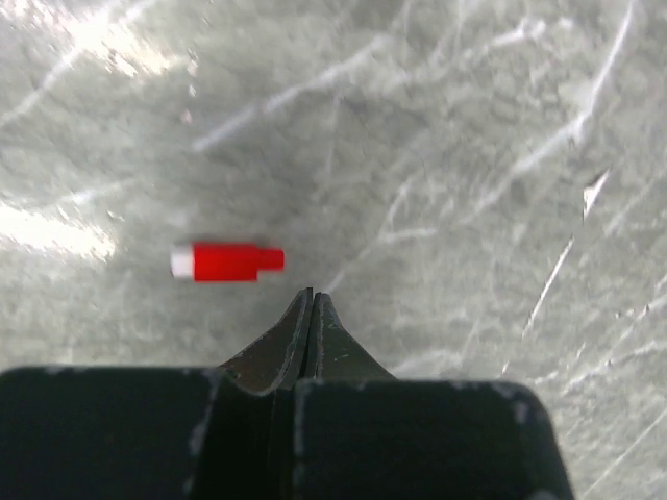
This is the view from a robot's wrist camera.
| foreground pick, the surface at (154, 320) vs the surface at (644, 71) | the surface at (154, 320) |
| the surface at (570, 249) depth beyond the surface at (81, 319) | 0.070 m |
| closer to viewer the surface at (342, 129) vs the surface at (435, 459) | the surface at (435, 459) |
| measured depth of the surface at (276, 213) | 0.161 m |
